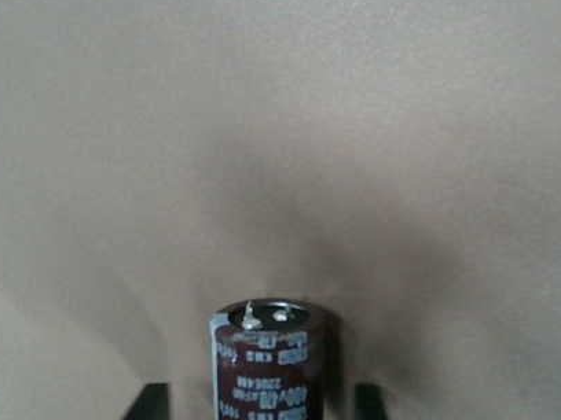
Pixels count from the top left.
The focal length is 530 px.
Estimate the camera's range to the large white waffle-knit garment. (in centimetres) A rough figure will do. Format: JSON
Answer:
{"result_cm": null}
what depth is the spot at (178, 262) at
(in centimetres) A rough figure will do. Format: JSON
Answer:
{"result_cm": 16}
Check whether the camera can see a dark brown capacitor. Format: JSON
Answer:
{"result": true}
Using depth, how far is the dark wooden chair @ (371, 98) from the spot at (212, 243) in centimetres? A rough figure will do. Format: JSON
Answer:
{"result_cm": null}
